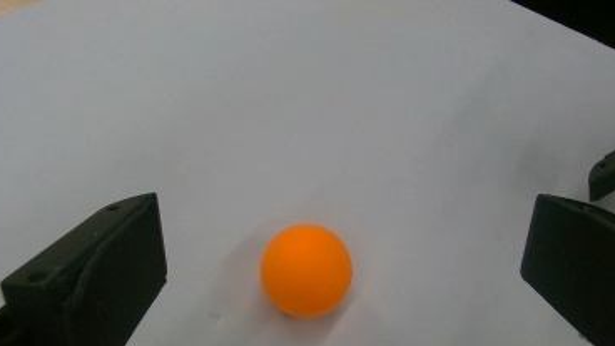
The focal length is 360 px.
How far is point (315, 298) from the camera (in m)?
0.15
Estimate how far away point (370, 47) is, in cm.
28.2
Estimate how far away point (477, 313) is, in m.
0.18
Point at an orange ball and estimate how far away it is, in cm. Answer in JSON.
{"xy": [306, 269], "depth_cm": 14.4}
